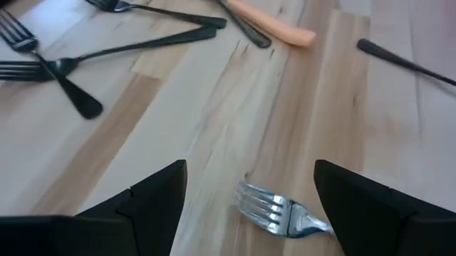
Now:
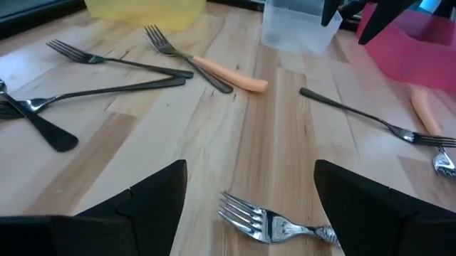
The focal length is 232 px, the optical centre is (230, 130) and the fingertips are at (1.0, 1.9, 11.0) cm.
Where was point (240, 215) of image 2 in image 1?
[257, 205]
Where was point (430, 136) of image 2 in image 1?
out of view
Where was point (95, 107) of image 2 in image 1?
[119, 67]
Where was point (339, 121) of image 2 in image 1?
[404, 87]
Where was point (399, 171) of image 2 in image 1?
out of view
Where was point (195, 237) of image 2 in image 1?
[209, 221]
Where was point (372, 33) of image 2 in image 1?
out of view
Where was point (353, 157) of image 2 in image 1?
[412, 138]
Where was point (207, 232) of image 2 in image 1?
[222, 217]
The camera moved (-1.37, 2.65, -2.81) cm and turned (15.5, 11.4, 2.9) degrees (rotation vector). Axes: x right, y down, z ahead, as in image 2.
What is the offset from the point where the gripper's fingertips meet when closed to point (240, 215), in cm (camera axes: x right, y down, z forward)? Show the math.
In image 1: (257, 205)
Lens distortion: small
With the camera's turn undone = (257, 205) rotated by (-15.5, -11.4, -2.9) degrees = (217, 282)
Parallax in y = 282 - 215 = 67 px
Pixels from centre = 282 - 130 = 152 px
Depth = (focal length * move down - pixels from centre * move ahead) / parallax = (232 * 2.65 - 152 * (-2.81)) / 67 = (614.8 - (-427.12)) / 67 = 1041.92 / 67 = 15.6 cm
Right of the camera = (x - centre x) * depth / focal length = (240 - 230) * 15.6 / 232 = 0.7 cm
Down from the camera = (y - centre y) * depth / focal length = (215 - 130) * 15.6 / 232 = 5.7 cm
From the fingertips = (right, down, depth) - fingertips = (0.7, 5.7, 15.6) - (1.0, 1.9, 11.0) = (-0.3, 3.8, 4.6) cm
Between the fingers? no
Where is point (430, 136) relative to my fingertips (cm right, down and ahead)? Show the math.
In image 1: out of view, so can't triangulate
Depth ~ 26.2 cm
Right of the camera ~ 23.0 cm
Down from the camera ~ 0.7 cm
From the fingertips = (right, down, depth) - fingertips = (23.0, 0.7, 26.2) - (1.0, 1.9, 11.0) = (22.0, -1.2, 15.2) cm
Between the fingers? no
